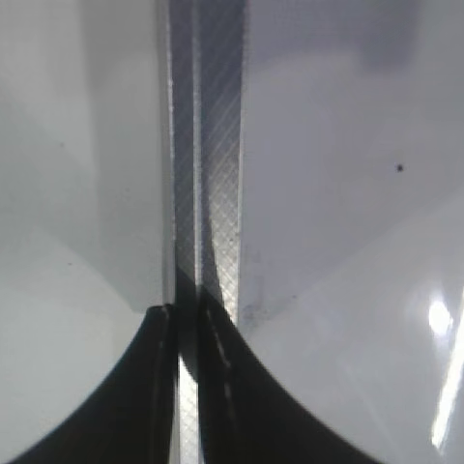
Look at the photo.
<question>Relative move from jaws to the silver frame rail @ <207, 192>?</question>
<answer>right: 0.004 m; up: 0.042 m; forward: 0.004 m</answer>
